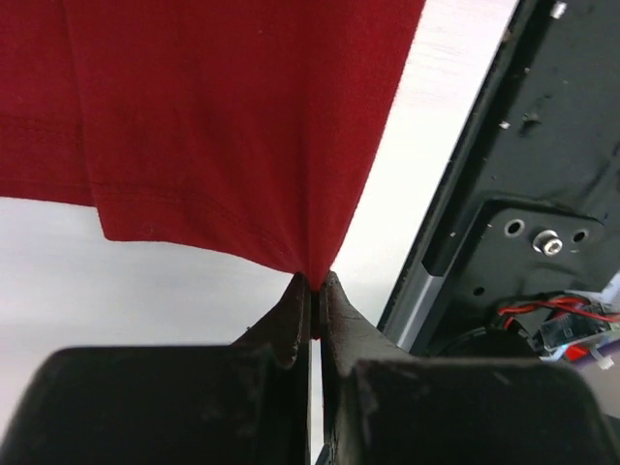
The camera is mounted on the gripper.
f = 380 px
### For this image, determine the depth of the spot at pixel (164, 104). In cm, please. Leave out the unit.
13.8

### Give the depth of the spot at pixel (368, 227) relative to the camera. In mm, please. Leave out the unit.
180

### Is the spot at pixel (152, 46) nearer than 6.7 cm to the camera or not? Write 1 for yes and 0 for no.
0

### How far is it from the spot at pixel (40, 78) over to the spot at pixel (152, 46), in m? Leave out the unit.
0.041

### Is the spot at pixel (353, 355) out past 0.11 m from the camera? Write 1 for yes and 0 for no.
0

